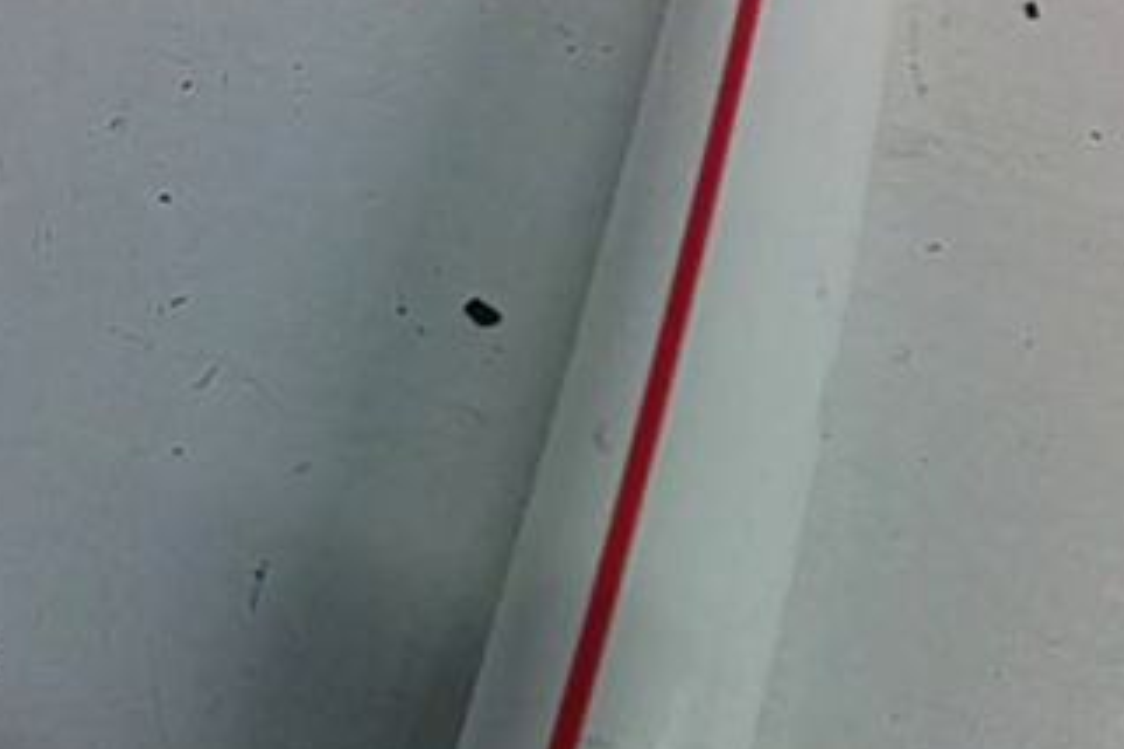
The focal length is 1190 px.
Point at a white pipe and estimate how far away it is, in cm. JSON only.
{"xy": [663, 743], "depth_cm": 10.2}
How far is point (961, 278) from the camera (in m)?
0.119
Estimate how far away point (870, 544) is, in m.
0.112
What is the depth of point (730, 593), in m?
0.109
